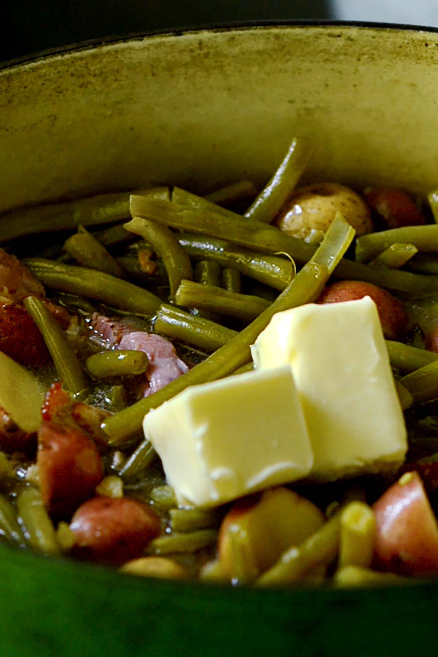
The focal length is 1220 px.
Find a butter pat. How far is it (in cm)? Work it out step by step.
Location: (339, 385)
Opposite edges: (307, 305), (376, 470)
Apparent size = √((376 − 307)² + (470 − 305)²) = 179 px
Physical size ≈ 4.8 cm
Distance = focal length × physical size ÷ apparent size = 1220 × 4.8 ÷ 179 = 32.7 cm
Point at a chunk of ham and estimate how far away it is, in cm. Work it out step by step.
Location: (147, 345)
Opposite edges: (95, 313), (176, 377)
Apparent size = √((176 − 95)² + (377 − 313)²) = 103 px
Physical size ≈ 3.2 cm
Distance = focal length × physical size ÷ apparent size = 1220 × 3.2 ÷ 103 = 37.9 cm
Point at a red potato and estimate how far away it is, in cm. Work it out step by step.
Location: (66, 468)
Opposite edges: (64, 426), (69, 518)
Apparent size = √((69 − 64)² + (518 − 426)²) = 92 px
Physical size ≈ 2.5 cm
Distance = focal length × physical size ÷ apparent size = 1220 × 2.5 ÷ 92 = 33.2 cm
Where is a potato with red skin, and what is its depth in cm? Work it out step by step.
Location: (322, 210)
Opposite edges: (276, 215), (367, 206)
Apparent size = √((367 − 276)² + (215 − 206)²) = 91 px
Physical size ≈ 3.1 cm
Distance = focal length × physical size ÷ apparent size = 1220 × 3.1 ÷ 91 = 41.6 cm
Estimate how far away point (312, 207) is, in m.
0.411
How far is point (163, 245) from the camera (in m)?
0.394
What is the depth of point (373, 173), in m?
0.440
